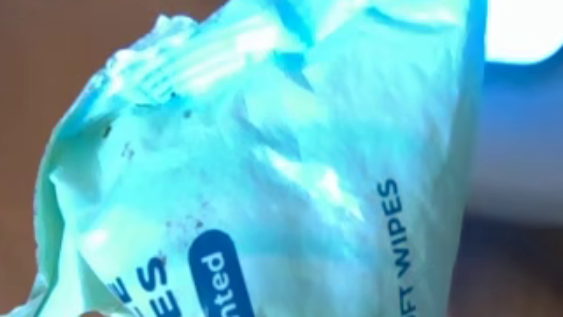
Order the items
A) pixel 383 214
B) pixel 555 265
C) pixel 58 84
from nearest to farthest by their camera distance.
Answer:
1. pixel 383 214
2. pixel 555 265
3. pixel 58 84

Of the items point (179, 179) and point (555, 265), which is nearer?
point (179, 179)

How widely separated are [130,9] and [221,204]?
0.20m

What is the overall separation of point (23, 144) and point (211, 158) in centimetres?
20.7

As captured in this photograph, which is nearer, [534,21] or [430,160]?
[430,160]

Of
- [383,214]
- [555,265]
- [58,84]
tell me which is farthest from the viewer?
[58,84]

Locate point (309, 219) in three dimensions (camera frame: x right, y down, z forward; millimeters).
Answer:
(4, 8, 69)

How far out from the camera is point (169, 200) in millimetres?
73

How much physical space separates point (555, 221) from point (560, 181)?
0.042 ft

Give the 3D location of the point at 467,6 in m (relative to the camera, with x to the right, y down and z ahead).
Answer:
(0.025, -0.021, 0.077)

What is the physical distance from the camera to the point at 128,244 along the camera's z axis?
74mm

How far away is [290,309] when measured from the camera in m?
0.07

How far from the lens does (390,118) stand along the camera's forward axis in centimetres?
7.2

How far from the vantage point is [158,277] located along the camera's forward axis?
7.1cm

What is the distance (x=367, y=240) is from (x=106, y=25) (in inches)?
8.37

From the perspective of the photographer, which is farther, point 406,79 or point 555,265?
point 555,265

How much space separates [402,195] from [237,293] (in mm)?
23

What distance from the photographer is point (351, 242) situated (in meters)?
0.07

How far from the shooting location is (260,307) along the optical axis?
6.7 cm

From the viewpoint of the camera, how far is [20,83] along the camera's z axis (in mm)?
264

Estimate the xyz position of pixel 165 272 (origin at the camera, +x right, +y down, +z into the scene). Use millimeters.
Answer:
(-14, 14, 71)

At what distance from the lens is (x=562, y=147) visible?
0.558ft

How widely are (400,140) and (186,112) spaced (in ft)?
0.10
